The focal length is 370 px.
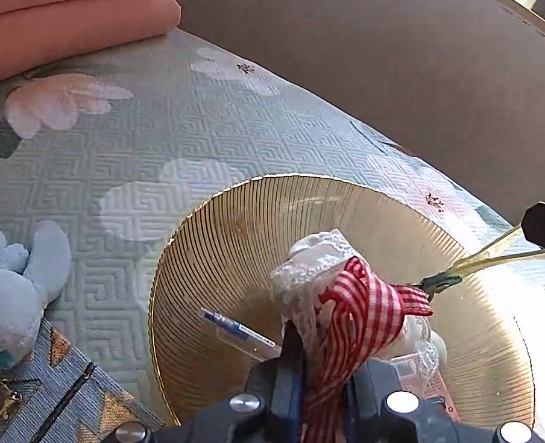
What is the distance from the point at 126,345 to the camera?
22.2 cm

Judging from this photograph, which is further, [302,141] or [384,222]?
[302,141]

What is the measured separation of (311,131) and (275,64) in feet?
2.738

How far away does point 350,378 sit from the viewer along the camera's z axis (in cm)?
9.2

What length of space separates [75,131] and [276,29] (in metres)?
1.002

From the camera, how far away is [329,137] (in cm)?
51.2

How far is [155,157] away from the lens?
37.2 cm

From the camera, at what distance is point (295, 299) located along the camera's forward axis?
0.107m

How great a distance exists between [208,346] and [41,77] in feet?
1.506

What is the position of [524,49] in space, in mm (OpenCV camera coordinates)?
(733, -536, 839)

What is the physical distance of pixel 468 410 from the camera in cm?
22.7

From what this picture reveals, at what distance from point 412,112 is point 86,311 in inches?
44.15

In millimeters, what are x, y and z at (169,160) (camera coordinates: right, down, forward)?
(-108, -64, 375)

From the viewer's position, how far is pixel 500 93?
0.941 m

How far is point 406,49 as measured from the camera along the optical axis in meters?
1.014

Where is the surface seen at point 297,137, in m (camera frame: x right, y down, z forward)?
(0.032, -0.111, 0.486)

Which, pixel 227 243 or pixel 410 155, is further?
pixel 410 155

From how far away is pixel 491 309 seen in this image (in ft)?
0.829

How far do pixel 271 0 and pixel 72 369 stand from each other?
1.259 meters

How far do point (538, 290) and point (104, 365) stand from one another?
19.13 inches

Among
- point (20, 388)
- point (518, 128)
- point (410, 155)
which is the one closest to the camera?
point (20, 388)

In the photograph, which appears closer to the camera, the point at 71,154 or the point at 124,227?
the point at 124,227

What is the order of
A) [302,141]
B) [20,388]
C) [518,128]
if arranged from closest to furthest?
[20,388]
[302,141]
[518,128]
